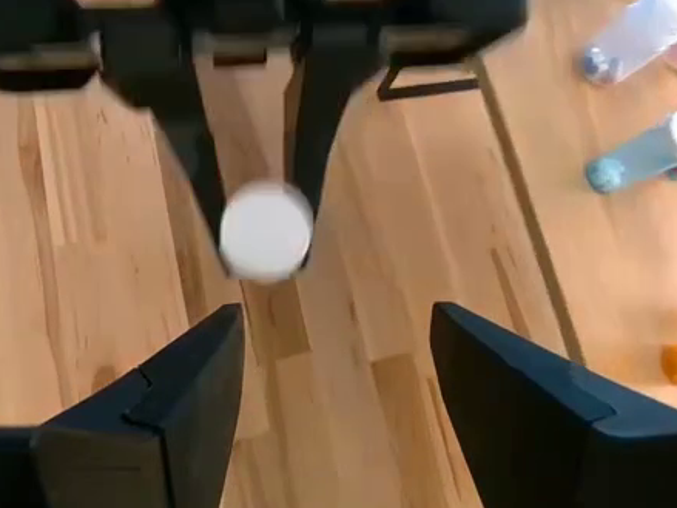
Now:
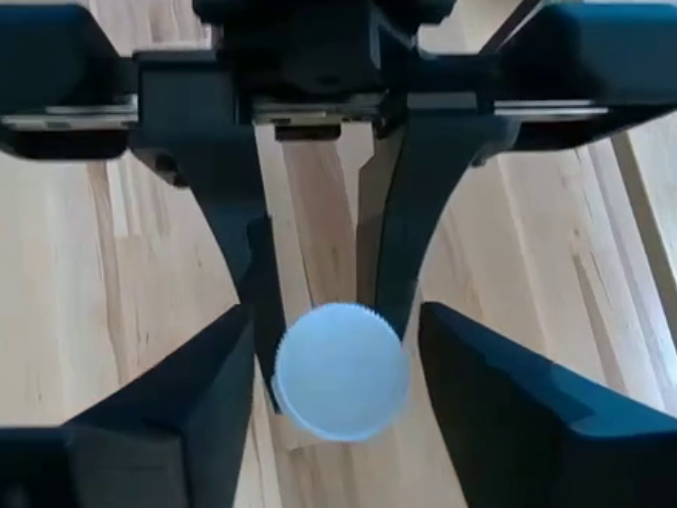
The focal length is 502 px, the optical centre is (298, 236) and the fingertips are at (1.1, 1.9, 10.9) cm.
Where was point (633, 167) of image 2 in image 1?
[514, 160]
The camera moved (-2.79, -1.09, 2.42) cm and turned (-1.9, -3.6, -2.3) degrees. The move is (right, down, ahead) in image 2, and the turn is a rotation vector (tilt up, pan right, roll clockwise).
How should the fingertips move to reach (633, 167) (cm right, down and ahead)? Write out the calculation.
In image 1: (514, 160)
Lens distortion: small
Corrected for the turn = (514, 160) rotated by (1.9, 3.6, 2.3) degrees = (557, 150)
Shift in x = 557 − 633 = -76 px
Pixels from centre = 557 − 298 = 259 px
Depth = (focal length × move right − pixels from centre × move ahead) ÷ shift = (502 × (-2.79) − 259 × 2.42) ÷ (-76) = (-1400.58 − 626.78) ÷ (-76) = -2027.36 ÷ (-76) = 26.7 cm
Right of the camera ≈ 18.0 cm
Down from the camera ≈ -3.7 cm
Offset = (right, down, depth) − fingertips = (18.0, -3.7, 26.7) − (1.1, 1.9, 10.9) = (16.9, -5.6, 15.8) cm
If I closed now, would that point be between the fingertips? no
